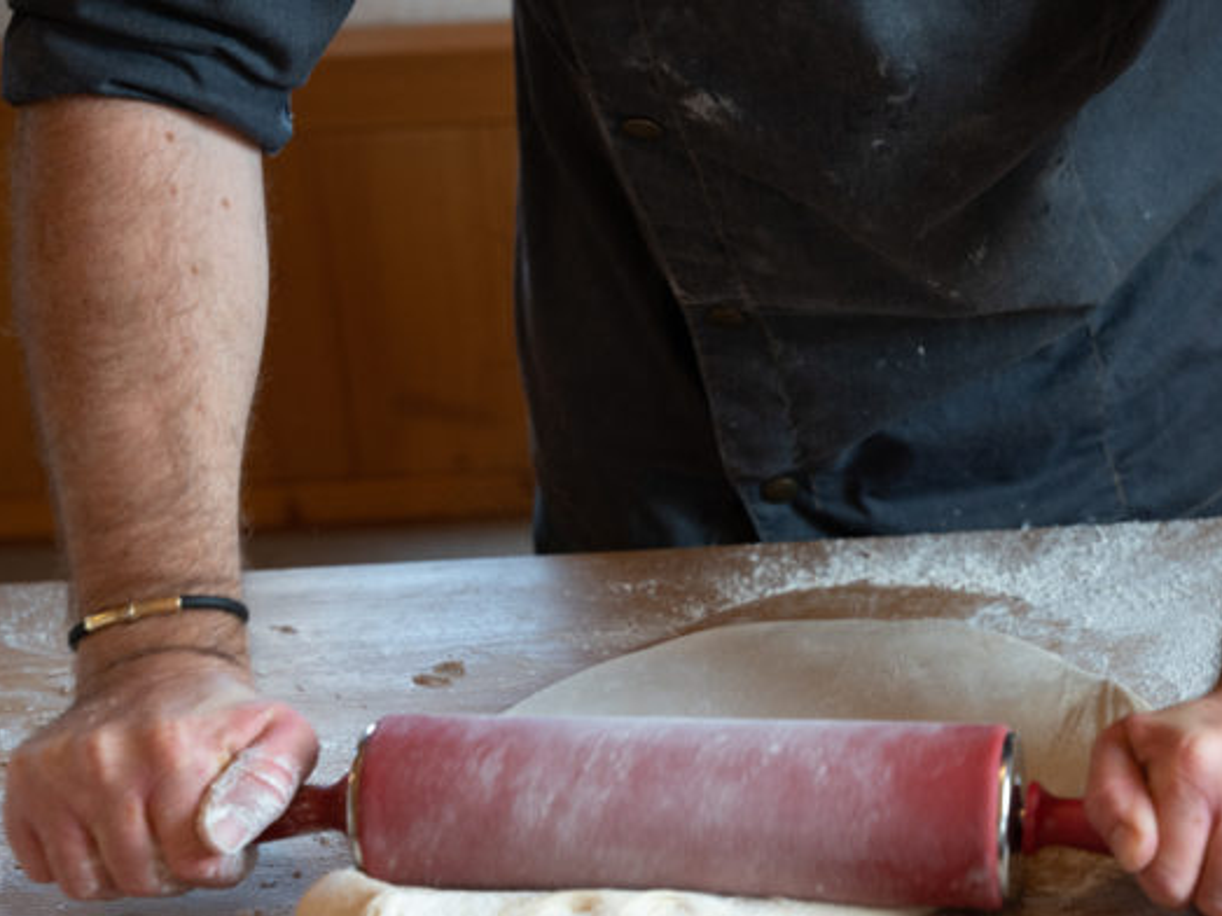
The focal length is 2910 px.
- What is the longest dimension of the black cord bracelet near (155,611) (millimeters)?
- Around 70mm
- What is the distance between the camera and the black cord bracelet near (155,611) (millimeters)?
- Around 1129mm
